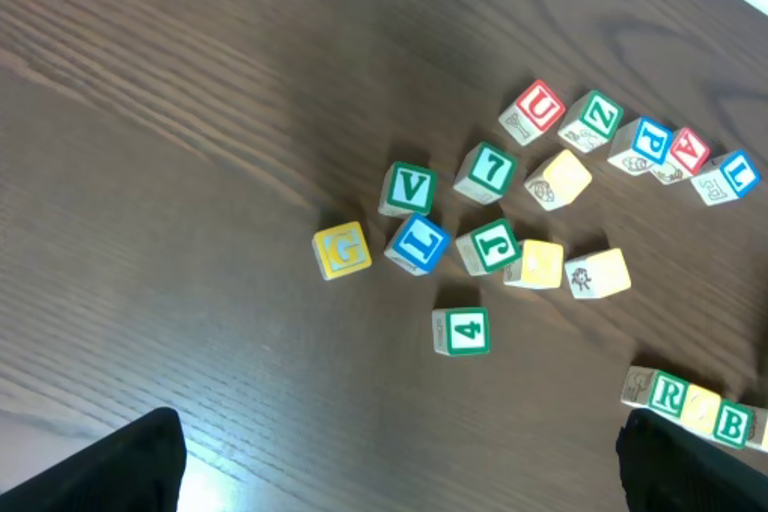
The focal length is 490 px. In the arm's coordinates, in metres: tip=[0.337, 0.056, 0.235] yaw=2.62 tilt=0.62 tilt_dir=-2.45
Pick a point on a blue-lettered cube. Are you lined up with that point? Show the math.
Blue-lettered cube: at (416, 249)
Going straight down, the gripper lands at: (308, 355)
Offset right in the picture ≈ 0.066 m
Offset up in the picture ≈ 0.070 m
Picture right, in the arm's axes = (cos(yaw), sin(yaw)) = (cos(2.62), sin(2.62)) = (-0.867, 0.498)
Picture up, in the arm's axes = (-sin(yaw), cos(yaw)) = (-0.498, -0.867)
Move = offset right × picture right + offset up × picture up = 0.066 × (-0.867, 0.498) + 0.070 × (-0.498, -0.867) = (-0.092, -0.028) m
New position = tip + move = (0.337, 0.056) + (-0.092, -0.028) = (0.245, 0.028) m
Distance to move = √((-0.092)² + (-0.028)²) = 0.096 m
Lined up (within 0.02 m)? 0.096 ≥ 0.02, so no
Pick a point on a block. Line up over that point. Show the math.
Block: at (560, 179)
Going straight down, the gripper lands at: (308, 355)
Offset right in the picture ≈ 0.172 m
Offset up in the picture ≈ 0.124 m
Picture right, in the arm's axes = (cos(yaw), sin(yaw)) = (cos(2.62), sin(2.62)) = (-0.867, 0.498)
Picture up, in the arm's axes = (-sin(yaw), cos(yaw)) = (-0.498, -0.867)
Move = offset right × picture right + offset up × picture up = 0.172 × (-0.867, 0.498) + 0.124 × (-0.498, -0.867) = (-0.211, -0.022) m
New position = tip + move = (0.337, 0.056) + (-0.211, -0.022) = (0.126, 0.034) m
Distance to move = √((-0.211)² + (-0.022)²) = 0.212 m
Already lined up (within 0.02 m)? 0.212 ≥ 0.02, so no
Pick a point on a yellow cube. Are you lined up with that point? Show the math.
Yellow cube: at (533, 271)
Going straight down, the gripper lands at: (308, 355)
Offset right in the picture ≈ 0.150 m
Offset up in the picture ≈ 0.058 m
Picture right, in the arm's axes = (cos(yaw), sin(yaw)) = (cos(2.62), sin(2.62)) = (-0.867, 0.498)
Picture up, in the arm's axes = (-sin(yaw), cos(yaw)) = (-0.498, -0.867)
Move = offset right × picture right + offset up × picture up = 0.150 × (-0.867, 0.498) + 0.058 × (-0.498, -0.867) = (-0.159, 0.024) m
New position = tip + move = (0.337, 0.056) + (-0.159, 0.024) = (0.178, 0.080) m
Distance to move = √((-0.159)² + 0.024²) = 0.161 m
Lined up (within 0.02 m)? 0.161 ≥ 0.02, so no
